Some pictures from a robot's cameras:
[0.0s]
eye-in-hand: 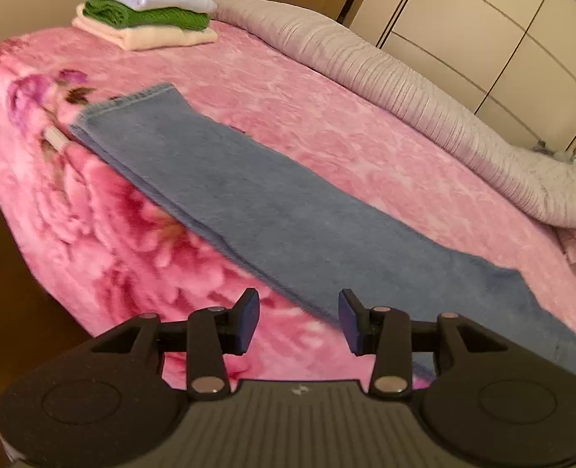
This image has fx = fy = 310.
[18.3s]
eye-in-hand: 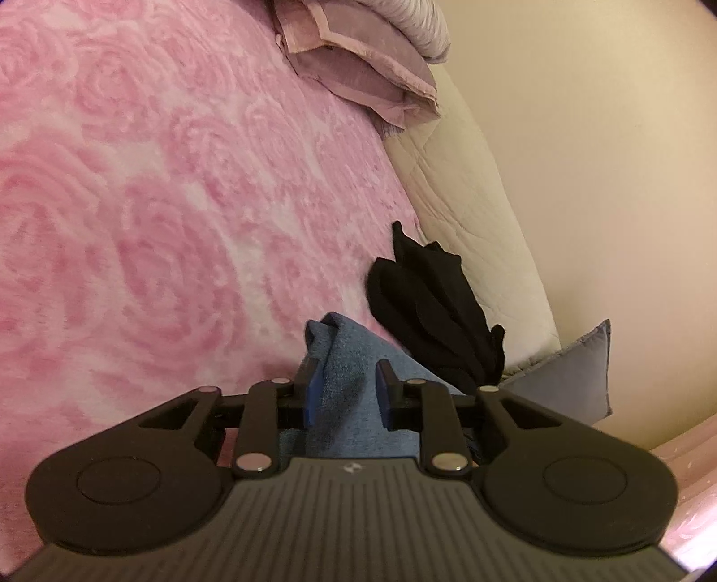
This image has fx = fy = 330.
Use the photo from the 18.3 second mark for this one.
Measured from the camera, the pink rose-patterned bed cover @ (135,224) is 16.5 cm away.
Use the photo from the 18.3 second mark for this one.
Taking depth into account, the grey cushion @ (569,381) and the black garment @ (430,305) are 54.8 cm apart.
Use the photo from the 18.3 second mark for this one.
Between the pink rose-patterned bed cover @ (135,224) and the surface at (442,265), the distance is 51.2 cm.
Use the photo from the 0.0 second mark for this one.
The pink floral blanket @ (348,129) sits 60.3 cm from the camera.
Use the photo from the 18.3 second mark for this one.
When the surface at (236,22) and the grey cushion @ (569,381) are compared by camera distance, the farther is the grey cushion @ (569,381).
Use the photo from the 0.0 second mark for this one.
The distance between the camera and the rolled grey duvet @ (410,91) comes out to 80.3 cm.
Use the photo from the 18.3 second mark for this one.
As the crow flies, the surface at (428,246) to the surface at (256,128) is 41.9 cm.
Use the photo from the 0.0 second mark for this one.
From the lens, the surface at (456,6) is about 146.3 cm away.
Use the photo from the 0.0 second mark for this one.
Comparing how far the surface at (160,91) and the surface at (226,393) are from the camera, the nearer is the surface at (226,393).
